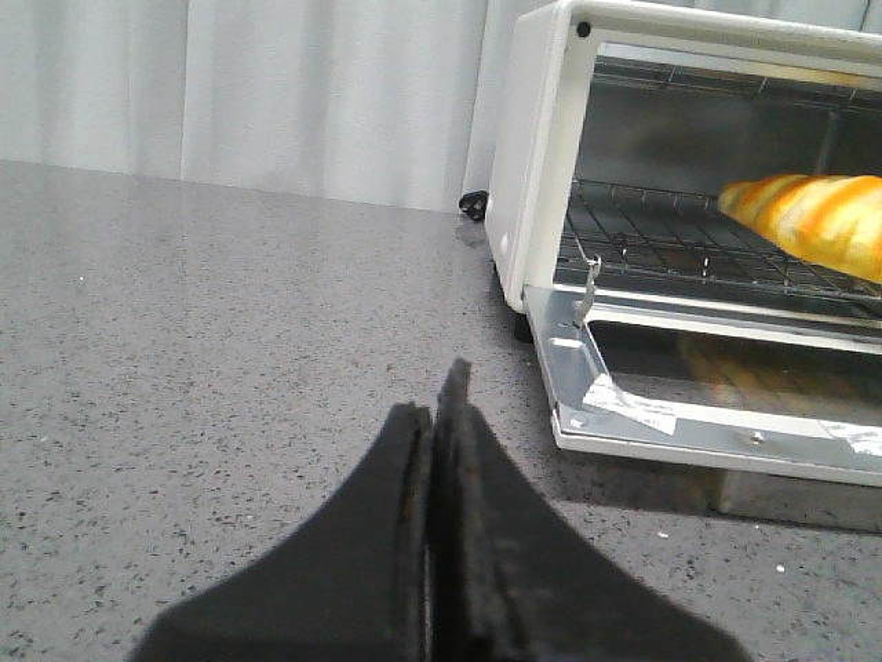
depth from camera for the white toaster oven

Approximately 38.3 cm

